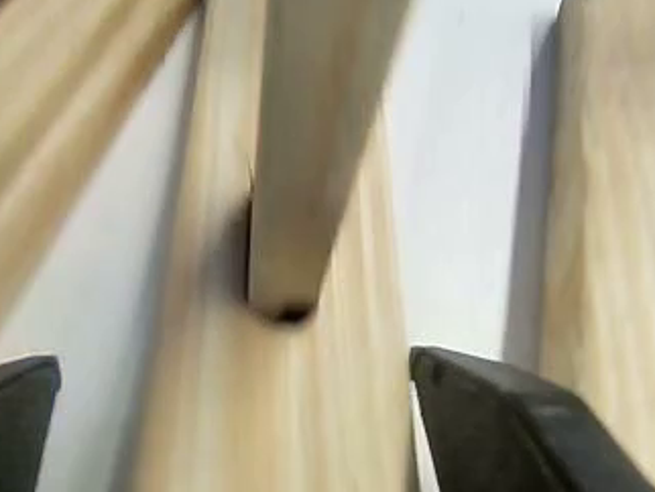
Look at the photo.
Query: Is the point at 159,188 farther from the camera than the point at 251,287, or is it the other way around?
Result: point at 159,188
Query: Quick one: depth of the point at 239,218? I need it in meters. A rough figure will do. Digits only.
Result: 0.12
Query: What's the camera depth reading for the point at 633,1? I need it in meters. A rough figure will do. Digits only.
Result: 0.17
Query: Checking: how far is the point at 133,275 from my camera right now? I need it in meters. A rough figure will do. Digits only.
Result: 0.13
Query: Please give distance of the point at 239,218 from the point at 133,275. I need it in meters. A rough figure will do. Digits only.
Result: 0.03
